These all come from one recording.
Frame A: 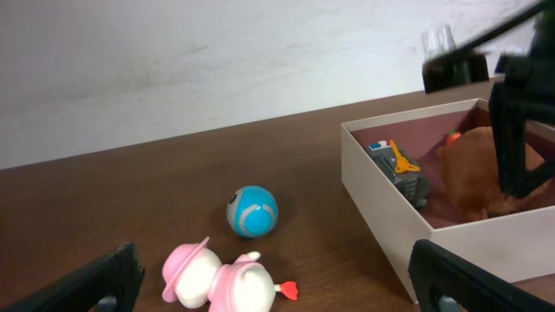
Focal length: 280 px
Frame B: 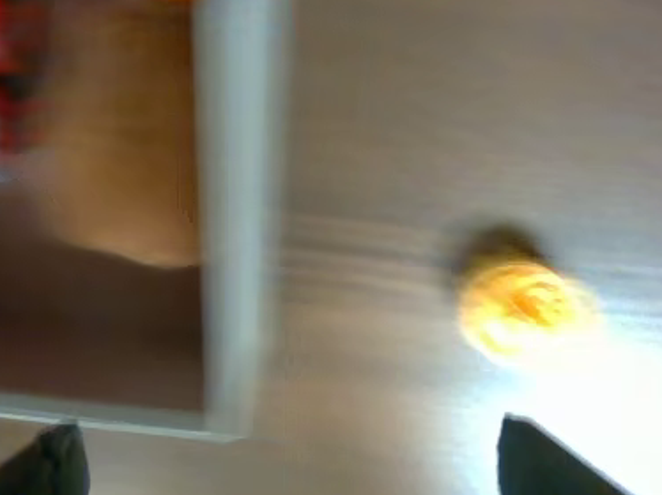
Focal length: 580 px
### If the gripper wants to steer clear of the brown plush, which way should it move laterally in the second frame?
Right

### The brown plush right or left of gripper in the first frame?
Right

